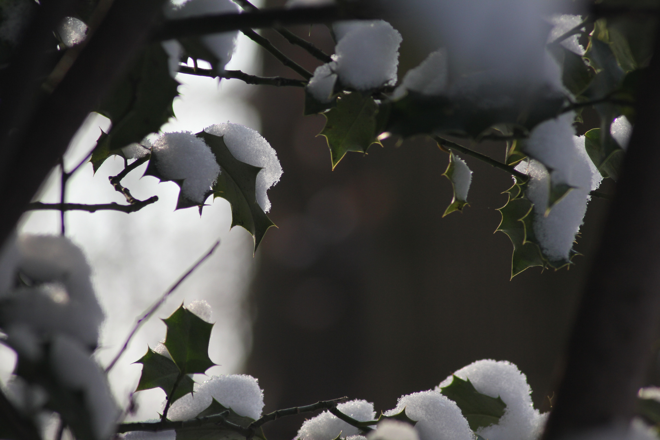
How long is the snow mound on branch at (223, 394), as best you can tell?
[A] 4.9 centimeters [B] 1.6 centimeters [C] 2.8 centimeters
=> [A]
Give me the range from the camera to the snow mound on branch at (223, 394).
[A] 22.0 centimeters [B] 33.5 centimeters [C] 51.1 centimeters [D] 14.4 centimeters
=> [B]
What's the distance to the green holly leaf at (137, 104) from the camera position?
[A] 36.4 centimeters [B] 22.7 centimeters [C] 14.2 centimeters
=> [B]
